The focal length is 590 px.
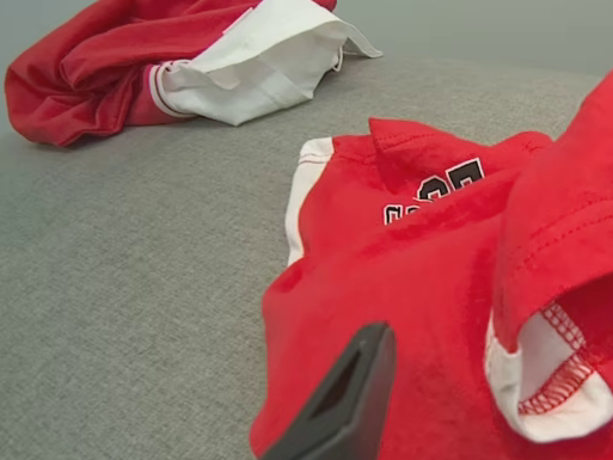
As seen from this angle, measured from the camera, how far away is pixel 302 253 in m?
0.226

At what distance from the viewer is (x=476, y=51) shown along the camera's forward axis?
68.3cm

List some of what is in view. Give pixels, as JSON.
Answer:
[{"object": "folded-over white-trimmed hem", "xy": [551, 390]}]

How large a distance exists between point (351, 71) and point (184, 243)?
20.2 cm

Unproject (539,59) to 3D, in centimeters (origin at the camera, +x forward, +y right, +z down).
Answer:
(63.1, 25.3, -19.3)

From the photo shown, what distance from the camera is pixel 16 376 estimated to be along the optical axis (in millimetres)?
243

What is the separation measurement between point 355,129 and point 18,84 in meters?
0.230

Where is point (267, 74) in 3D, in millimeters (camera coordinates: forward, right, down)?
(364, -19, -87)

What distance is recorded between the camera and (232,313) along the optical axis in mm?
231

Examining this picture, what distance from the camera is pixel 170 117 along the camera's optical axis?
1.305 feet

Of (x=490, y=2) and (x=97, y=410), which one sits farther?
(x=490, y=2)

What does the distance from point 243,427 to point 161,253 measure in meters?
0.111

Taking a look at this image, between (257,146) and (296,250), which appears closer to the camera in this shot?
(296,250)

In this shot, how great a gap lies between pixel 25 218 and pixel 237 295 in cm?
15.7

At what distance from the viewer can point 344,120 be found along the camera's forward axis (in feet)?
1.140

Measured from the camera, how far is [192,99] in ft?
1.230

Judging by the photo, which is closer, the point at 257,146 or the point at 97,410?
the point at 97,410

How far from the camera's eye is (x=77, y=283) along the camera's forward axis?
28.0cm
